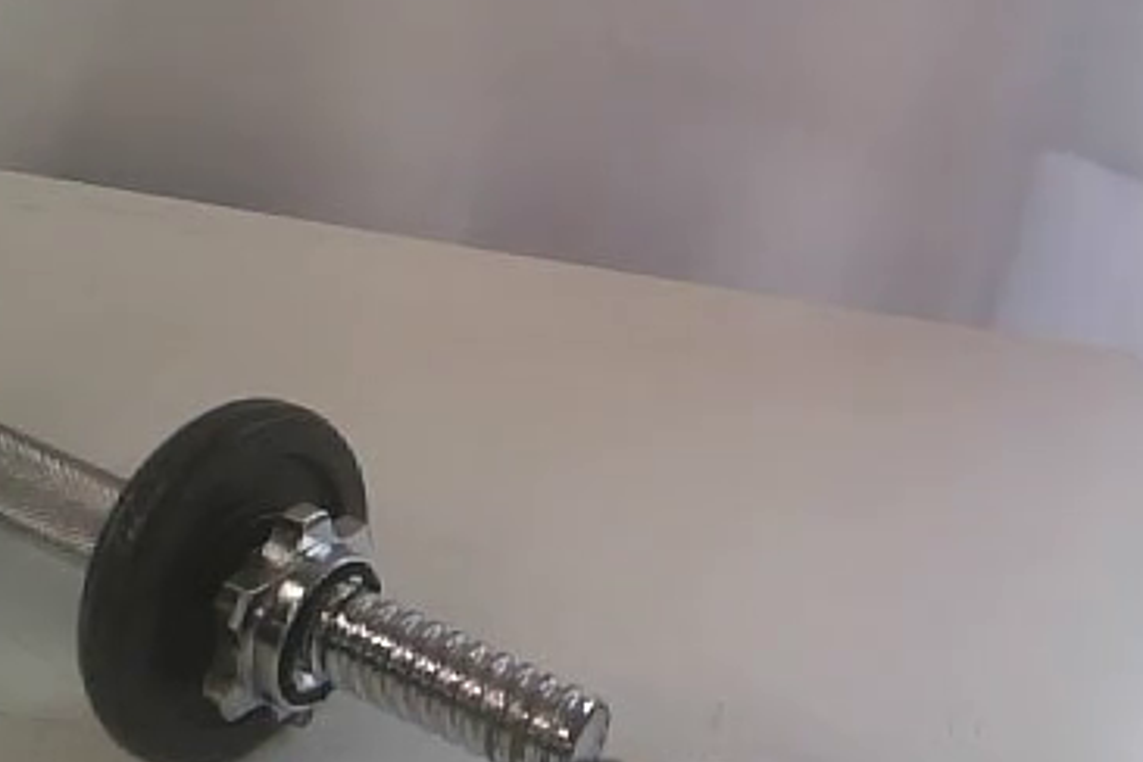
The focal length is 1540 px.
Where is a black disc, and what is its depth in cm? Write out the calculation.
Position in the image: (254, 460)
Edges: (137, 756), (284, 405)
Apparent size = √((284 − 137)² + (756 − 405)²) = 381 px
True size ≈ 9.1 cm
Distance from the camera = focal length × true size ÷ apparent size = 1540 × 9.1 ÷ 381 = 36.8 cm
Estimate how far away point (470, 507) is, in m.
0.519
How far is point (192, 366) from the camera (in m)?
0.578
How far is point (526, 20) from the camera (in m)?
0.735
